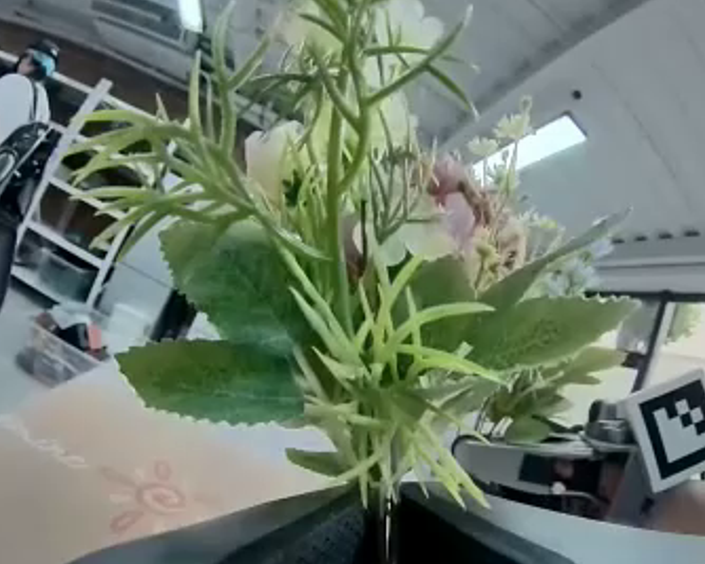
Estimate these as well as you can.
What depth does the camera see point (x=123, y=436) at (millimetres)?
279 mm from the camera.
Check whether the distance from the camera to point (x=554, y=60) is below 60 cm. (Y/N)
N.
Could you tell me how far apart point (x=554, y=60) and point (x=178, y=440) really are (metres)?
Estimated: 2.104 m.
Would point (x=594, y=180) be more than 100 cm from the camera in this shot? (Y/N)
Y.
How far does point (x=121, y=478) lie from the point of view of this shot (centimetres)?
Roughly 21.7 cm.
